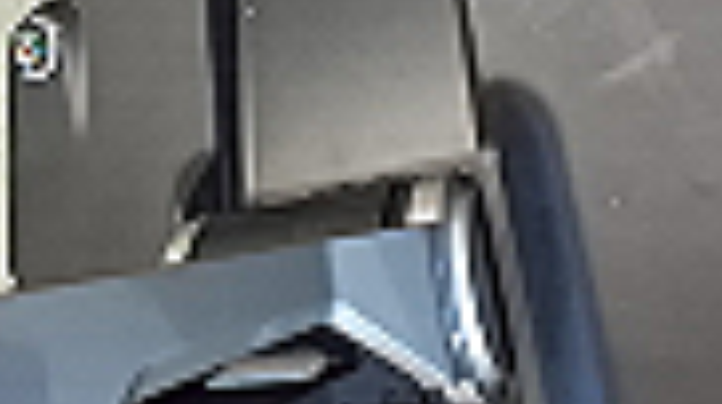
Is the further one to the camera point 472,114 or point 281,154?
point 281,154

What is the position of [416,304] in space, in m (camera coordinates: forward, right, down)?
(0.325, 0.024, 0.046)

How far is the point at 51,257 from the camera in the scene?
57.3 centimetres

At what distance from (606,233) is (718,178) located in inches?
2.32

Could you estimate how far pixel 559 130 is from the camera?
40.5cm

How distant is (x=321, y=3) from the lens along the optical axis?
1.758 feet

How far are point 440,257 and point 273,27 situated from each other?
0.283m

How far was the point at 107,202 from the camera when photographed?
1.809 feet

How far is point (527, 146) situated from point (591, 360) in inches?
4.50

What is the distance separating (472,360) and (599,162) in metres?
0.131

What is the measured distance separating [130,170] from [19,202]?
127 mm

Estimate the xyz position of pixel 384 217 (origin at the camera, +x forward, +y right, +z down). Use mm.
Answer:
(352, 11, 8)

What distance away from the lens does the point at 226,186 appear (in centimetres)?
51.7

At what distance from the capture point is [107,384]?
0.508ft

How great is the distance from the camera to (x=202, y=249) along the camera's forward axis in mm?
395

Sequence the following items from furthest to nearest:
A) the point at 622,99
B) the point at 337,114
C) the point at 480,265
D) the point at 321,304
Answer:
the point at 337,114, the point at 622,99, the point at 480,265, the point at 321,304

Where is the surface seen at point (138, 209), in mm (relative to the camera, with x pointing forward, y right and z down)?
(535, -170, 6)

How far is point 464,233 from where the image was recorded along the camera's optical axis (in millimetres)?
346

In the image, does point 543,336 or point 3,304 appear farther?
point 543,336

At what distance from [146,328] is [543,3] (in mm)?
329

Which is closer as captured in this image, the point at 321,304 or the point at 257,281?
the point at 257,281

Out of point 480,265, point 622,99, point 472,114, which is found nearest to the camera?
point 480,265

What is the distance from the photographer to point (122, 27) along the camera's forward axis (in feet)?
1.840
